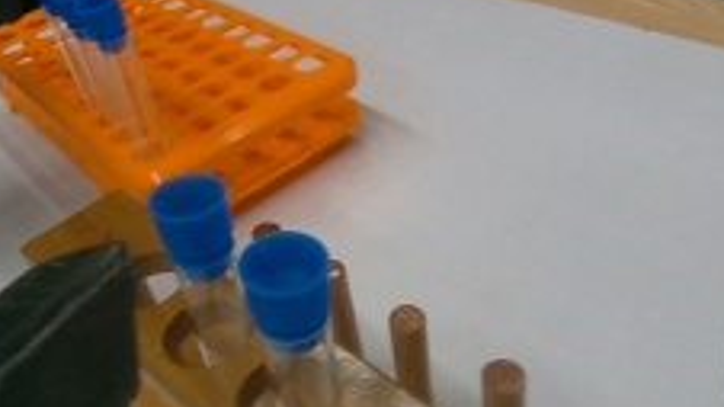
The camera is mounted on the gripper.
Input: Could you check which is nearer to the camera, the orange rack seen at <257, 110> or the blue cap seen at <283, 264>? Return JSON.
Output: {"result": "blue cap"}
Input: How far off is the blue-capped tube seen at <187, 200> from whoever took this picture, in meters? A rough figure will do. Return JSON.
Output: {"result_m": 0.14}
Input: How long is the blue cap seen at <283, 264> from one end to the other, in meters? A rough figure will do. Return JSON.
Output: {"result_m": 0.02}
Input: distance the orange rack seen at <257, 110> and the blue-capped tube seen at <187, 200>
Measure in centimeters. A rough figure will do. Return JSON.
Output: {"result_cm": 18}
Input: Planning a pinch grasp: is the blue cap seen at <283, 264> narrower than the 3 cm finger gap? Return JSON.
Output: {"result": true}
